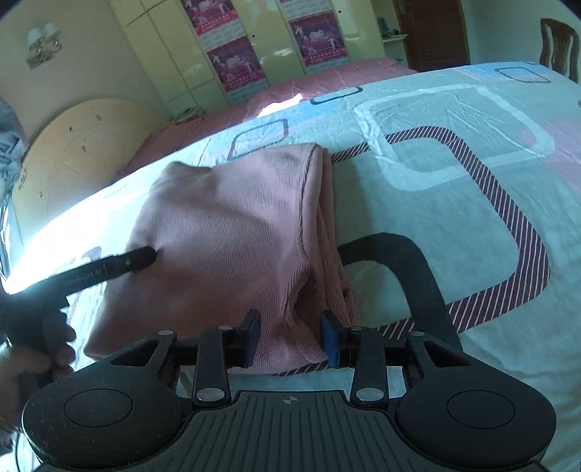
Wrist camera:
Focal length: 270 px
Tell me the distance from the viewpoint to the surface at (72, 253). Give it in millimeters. 452mm.
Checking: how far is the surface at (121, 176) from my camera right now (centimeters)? 143.9cm.
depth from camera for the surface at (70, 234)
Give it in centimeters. 54.0cm.
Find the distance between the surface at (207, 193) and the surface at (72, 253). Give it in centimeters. 42.1cm.
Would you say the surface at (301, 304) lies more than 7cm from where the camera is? Yes.
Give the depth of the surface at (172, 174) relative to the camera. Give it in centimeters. 33.6cm.
